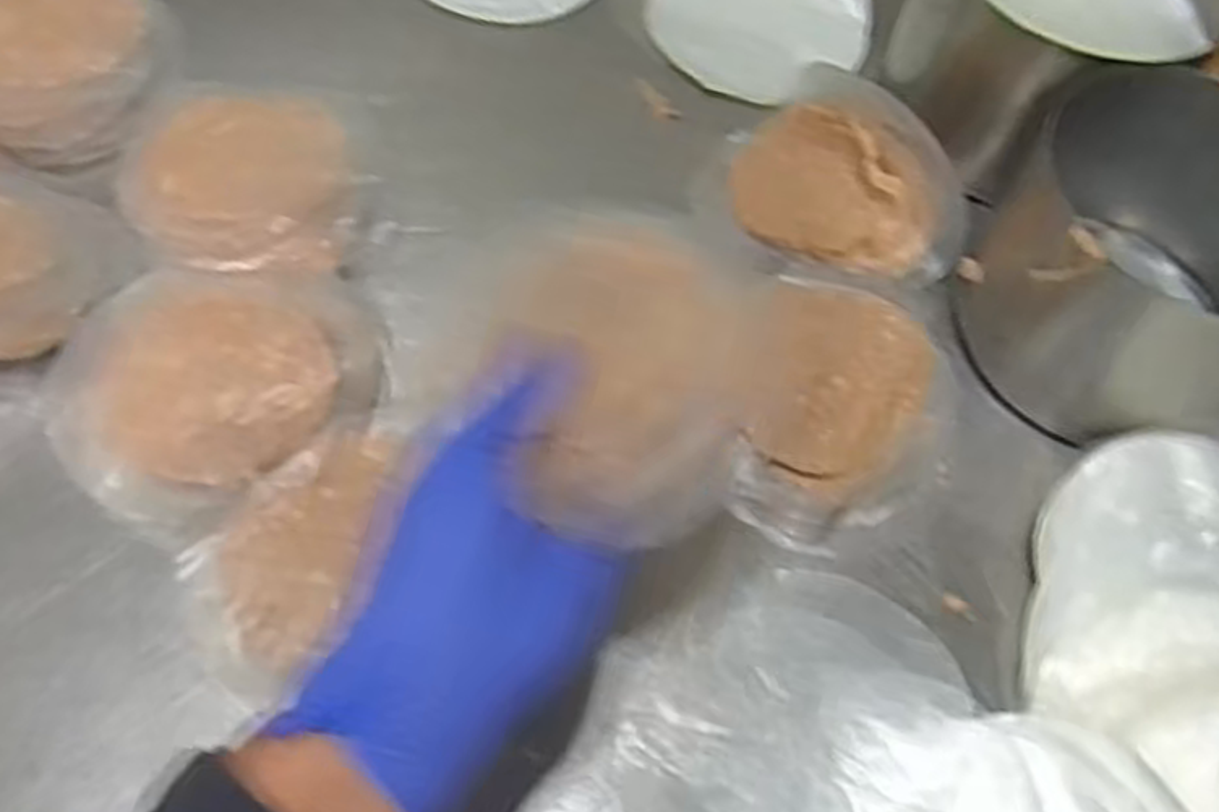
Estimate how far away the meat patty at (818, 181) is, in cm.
57.0
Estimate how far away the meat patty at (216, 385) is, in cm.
48.5
